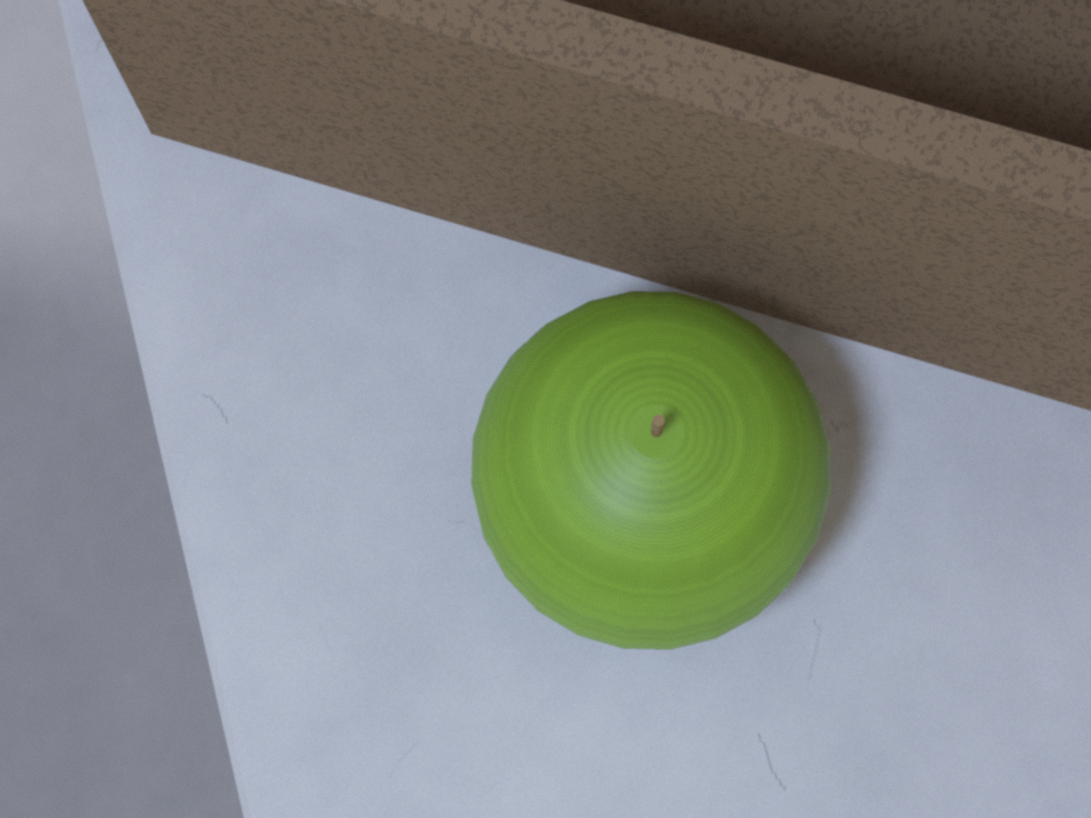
Input: Can you tell how far the point at 125,673 is from the camera, in m? A rough figure will do.
Output: 1.32 m
Input: which one is more distant the point at 848,222 or the point at 83,368
Output: the point at 83,368
Input: Along the viewing direction, how far away is the point at 1002,53, in m? A rough figure will do.
Output: 0.55 m
